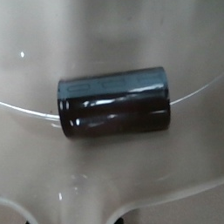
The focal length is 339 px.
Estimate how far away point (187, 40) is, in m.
0.172
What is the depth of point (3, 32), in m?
0.176
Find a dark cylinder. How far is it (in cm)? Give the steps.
Pixel: (115, 101)
Endpoints: (59, 110), (169, 97)
Apparent span = sqrt((169 - 59)^2 + (110 - 97)^2) = 111 px
True span ≈ 5.6 cm
Depth = focal length * true span / apparent span = 339 * 5.6 / 111 = 17.1 cm
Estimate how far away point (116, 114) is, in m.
0.173
